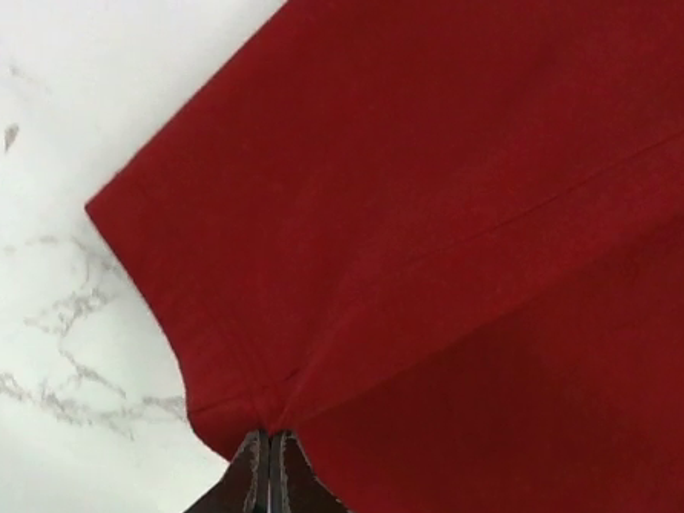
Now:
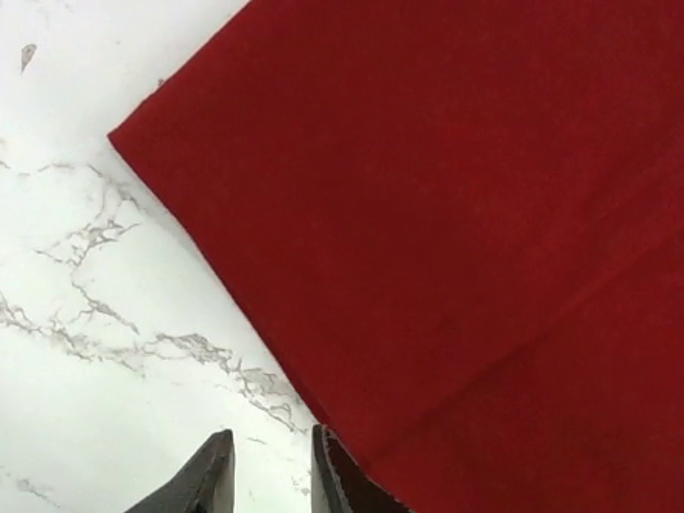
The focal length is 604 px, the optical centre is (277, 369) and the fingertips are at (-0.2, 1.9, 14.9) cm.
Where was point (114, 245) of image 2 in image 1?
[99, 314]
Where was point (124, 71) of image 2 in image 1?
[100, 145]
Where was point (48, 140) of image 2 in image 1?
[33, 215]
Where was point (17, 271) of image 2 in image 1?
[7, 340]
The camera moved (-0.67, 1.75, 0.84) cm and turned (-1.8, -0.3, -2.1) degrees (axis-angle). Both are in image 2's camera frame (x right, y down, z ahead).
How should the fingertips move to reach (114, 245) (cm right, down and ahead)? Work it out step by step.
In image 1: (99, 314)
Lens distortion: small
Without the rotation = (99, 314) rotated by (1.8, 0.3, 2.1) degrees = (104, 288)
Parallax in y = 288 - 245 = 43 px
Pixels from centre = 288 - 369 = -81 px
Depth = (focal length · move down - pixels from centre · move ahead) / parallax = (604 · 1.75 - (-81) · 0.84) / 43 = (1057 - (-68.04)) / 43 = 1125.04 / 43 = 26.2 cm
Right of the camera = (x - centre x) · depth / focal length = (114 - 277) · 26.2 / 604 = -7.1 cm
Down from the camera = (y - centre y) · depth / focal length = (245 - 369) · 26.2 / 604 = -5.4 cm
From the fingertips = (right, down, depth) - fingertips = (-7.1, -5.4, 26.2) - (-0.2, 1.9, 14.9) = (-6.9, -7.3, 11.3) cm
If I closed now, would that point be between the fingertips? no
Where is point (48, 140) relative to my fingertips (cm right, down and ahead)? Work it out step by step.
In image 1: (33, 215)
Lens distortion: small
Without the rotation = (33, 215) rotated by (1.8, 0.3, 2.1) degrees = (41, 186)
Parallax in y = 186 - 140 = 46 px
Pixels from centre = 186 - 369 = -183 px
Depth = (focal length · move down - pixels from centre · move ahead) / parallax = (604 · 1.75 - (-183) · 0.84) / 46 = (1057 - (-153.72)) / 46 = 1210.72 / 46 = 26.3 cm
Right of the camera ≈ -10.1 cm
Down from the camera ≈ -10.1 cm
From the fingertips = (right, down, depth) - fingertips = (-10.1, -10.1, 26.3) - (-0.2, 1.9, 14.9) = (-9.9, -12.0, 11.4) cm
If I closed now, would that point be between the fingertips? no
